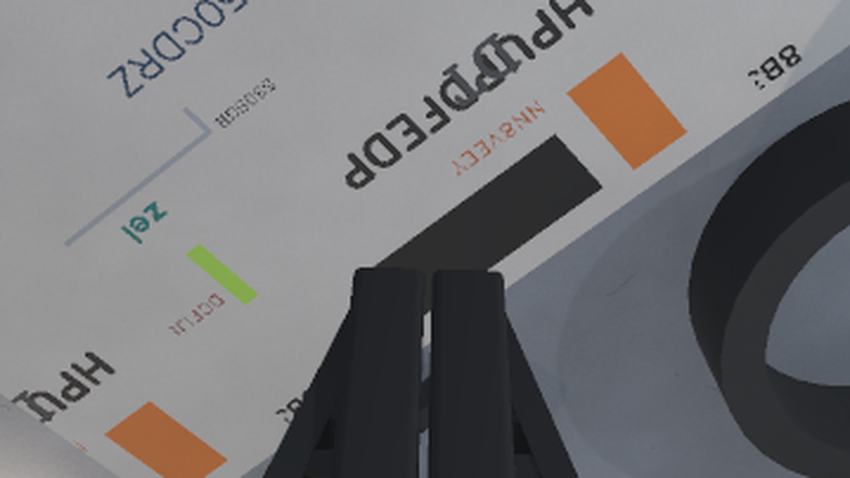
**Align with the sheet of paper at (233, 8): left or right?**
Left.

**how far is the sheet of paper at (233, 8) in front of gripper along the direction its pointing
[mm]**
112 millimetres.

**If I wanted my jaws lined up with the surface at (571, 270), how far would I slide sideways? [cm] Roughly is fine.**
Right 3 centimetres.

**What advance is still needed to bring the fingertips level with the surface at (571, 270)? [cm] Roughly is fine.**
13 centimetres.

